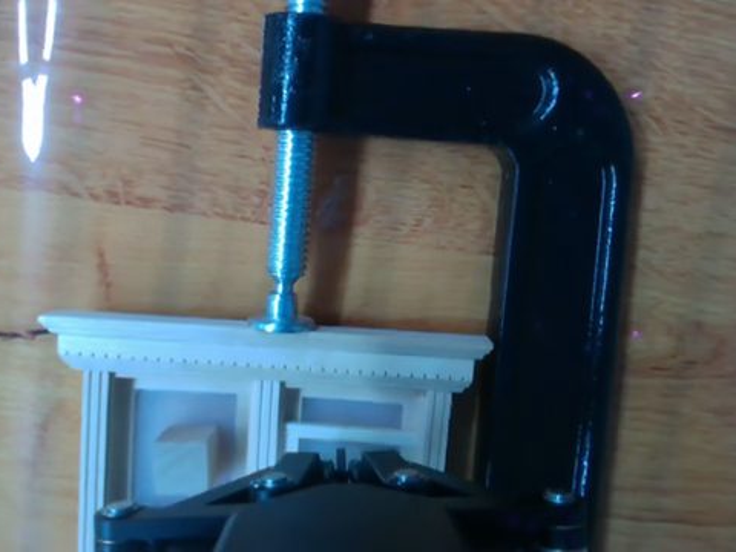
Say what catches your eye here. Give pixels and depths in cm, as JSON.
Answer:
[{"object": "clamp screw", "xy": [287, 215], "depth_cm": 24.2}]

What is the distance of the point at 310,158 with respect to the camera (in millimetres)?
242

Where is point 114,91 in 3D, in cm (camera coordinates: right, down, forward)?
(-9.4, -6.9, 25.6)

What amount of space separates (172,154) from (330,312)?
3.34 inches

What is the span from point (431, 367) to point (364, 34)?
0.119 meters

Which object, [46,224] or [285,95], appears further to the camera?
[46,224]

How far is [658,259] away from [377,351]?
11.3 centimetres

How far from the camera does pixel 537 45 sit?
0.242m

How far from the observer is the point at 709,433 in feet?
0.909

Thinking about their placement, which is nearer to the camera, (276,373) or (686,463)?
(276,373)

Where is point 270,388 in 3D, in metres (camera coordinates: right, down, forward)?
(-0.037, 0.042, 0.260)

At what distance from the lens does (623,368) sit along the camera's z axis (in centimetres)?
27.3

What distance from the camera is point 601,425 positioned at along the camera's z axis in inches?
10.49

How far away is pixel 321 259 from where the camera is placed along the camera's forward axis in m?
0.266

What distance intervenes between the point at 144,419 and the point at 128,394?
1.2 cm

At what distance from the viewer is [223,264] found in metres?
0.266

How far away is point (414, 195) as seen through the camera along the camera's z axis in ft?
0.865
